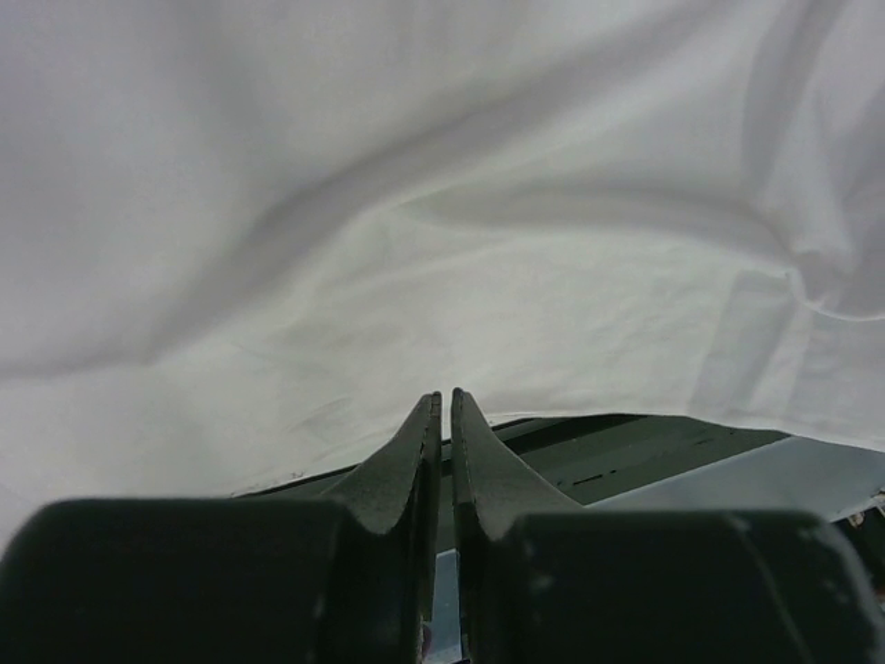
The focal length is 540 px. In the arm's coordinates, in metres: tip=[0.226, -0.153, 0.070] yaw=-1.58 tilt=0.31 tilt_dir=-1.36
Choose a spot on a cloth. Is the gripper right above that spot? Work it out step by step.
Cloth: at (291, 217)
Where the gripper would land: (391, 264)
Offset right in the picture ≈ -0.029 m
Offset up in the picture ≈ 0.027 m
Picture right, in the arm's axes = (cos(yaw), sin(yaw)) = (cos(-1.58), sin(-1.58)) = (-0.009, -1.000)
Picture up, in the arm's axes = (-sin(yaw), cos(yaw)) = (1.000, -0.009)
Move = offset right × picture right + offset up × picture up = -0.029 × (-0.009, -1.000) + 0.027 × (1.000, -0.009) = (0.027, 0.029) m
New position = tip + move = (0.226, -0.153) + (0.027, 0.029) = (0.253, -0.124) m
Distance to move = √(0.027² + 0.029²) = 0.040 m
Lined up (within 0.02 m)? 0.040 ≥ 0.02, so no
